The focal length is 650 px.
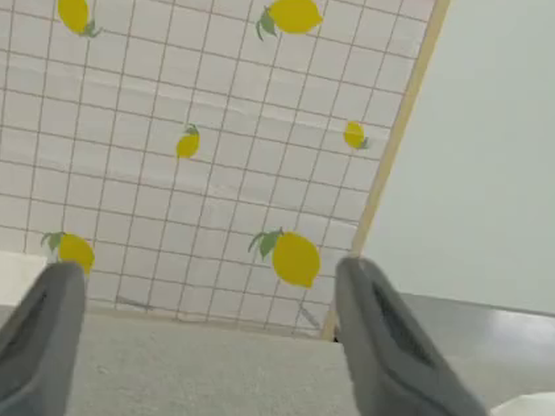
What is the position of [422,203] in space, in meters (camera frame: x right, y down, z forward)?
(0.263, -0.009, 1.270)

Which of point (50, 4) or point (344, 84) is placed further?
point (344, 84)

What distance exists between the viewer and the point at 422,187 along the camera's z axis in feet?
4.119

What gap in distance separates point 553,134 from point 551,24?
20.3cm

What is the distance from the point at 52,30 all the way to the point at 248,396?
61.3 cm

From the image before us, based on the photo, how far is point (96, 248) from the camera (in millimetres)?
966

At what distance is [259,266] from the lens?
1.037 metres

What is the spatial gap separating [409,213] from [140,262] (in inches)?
21.30

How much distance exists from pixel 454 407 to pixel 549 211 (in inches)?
52.97

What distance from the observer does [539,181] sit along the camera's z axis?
4.293 ft

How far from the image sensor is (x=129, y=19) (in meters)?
0.850

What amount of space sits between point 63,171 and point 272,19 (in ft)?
1.182

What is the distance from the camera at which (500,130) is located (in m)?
1.245

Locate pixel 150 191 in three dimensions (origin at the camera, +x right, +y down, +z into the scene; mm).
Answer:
(-191, -26, 951)

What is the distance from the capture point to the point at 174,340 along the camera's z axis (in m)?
0.461

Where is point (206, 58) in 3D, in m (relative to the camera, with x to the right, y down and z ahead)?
(-0.101, -0.205, 0.892)

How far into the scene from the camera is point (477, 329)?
55.47 inches

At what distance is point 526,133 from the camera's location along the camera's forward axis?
1260 millimetres

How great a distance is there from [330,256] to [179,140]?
308 millimetres
